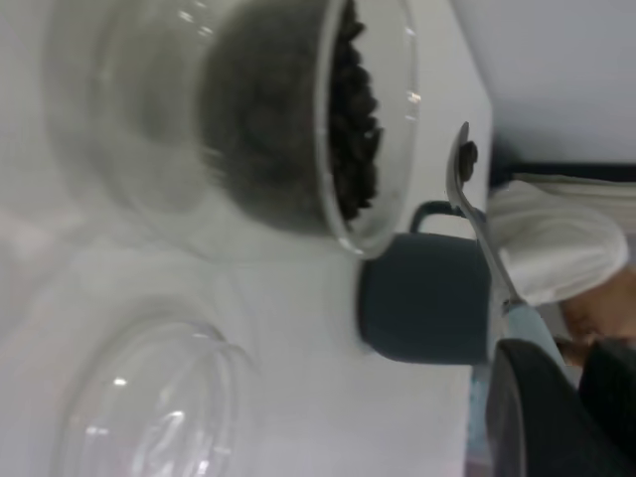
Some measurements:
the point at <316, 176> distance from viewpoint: 7 inches
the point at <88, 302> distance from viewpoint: 8 inches
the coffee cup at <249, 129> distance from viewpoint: 7 inches
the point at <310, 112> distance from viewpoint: 6 inches
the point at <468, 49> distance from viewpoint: 29 inches
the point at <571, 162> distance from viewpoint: 45 inches
